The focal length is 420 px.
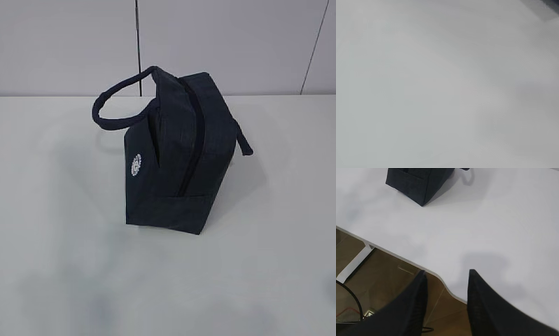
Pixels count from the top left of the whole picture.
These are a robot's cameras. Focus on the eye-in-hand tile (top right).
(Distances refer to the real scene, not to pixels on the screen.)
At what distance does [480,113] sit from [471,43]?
0.095 m

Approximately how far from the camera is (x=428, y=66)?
1.566 ft

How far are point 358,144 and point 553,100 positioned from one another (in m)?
0.202

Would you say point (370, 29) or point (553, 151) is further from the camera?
point (370, 29)

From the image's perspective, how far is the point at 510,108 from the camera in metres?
0.432

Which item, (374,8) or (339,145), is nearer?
(339,145)

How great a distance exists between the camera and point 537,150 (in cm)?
40.1

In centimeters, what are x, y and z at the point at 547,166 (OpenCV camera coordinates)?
(9.3, 7.7, 38.9)

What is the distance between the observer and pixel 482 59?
475 millimetres

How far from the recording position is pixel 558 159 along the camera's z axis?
1.288 ft

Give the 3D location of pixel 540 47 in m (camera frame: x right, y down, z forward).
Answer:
(0.104, -0.041, 0.477)

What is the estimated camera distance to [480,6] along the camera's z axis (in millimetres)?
525

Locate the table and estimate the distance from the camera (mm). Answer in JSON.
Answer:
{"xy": [355, 85], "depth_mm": 472}

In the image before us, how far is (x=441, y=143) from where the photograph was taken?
416 mm

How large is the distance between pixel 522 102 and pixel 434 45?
5.02 inches

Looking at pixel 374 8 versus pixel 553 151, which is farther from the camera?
pixel 374 8

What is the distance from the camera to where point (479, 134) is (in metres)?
0.417

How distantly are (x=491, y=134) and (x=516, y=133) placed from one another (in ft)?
0.081
